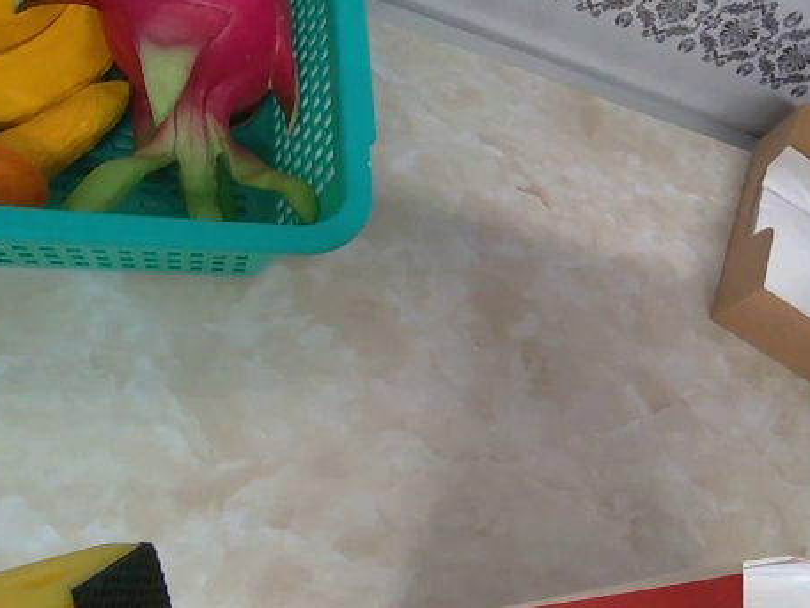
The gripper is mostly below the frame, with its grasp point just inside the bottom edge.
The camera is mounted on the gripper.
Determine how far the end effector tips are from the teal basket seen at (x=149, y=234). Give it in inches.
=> Distance is 9.6 in.
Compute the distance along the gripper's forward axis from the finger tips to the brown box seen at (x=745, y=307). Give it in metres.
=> Around 0.387 m to go.
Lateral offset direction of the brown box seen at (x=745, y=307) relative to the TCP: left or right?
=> I'd say right.
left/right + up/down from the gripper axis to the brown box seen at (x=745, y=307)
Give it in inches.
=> Shift 6.7 in to the right and 5.2 in down.
